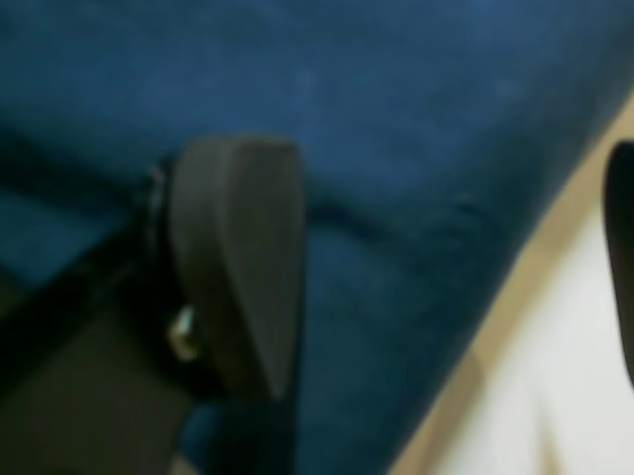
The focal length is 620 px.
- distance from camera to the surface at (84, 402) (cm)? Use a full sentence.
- The camera is separated from the surface at (84, 402) by 7.4 centimetres.
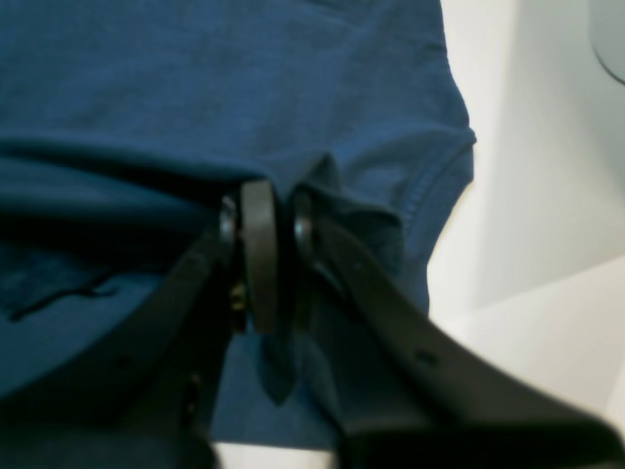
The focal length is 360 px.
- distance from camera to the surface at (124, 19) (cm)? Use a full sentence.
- The camera is separated from the surface at (124, 19) by 17.5 centimetres.
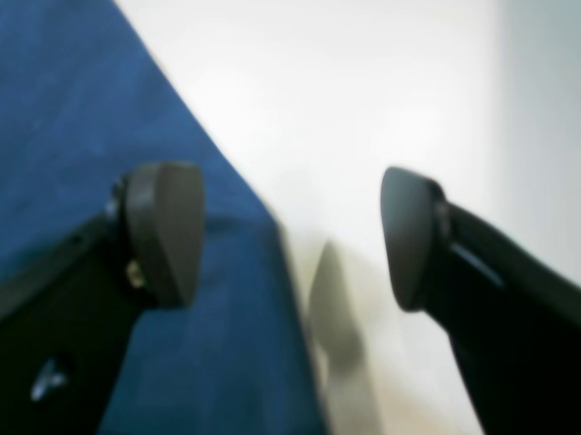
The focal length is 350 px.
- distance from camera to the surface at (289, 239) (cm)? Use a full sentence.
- The camera is separated from the surface at (289, 239) by 15.2 centimetres.
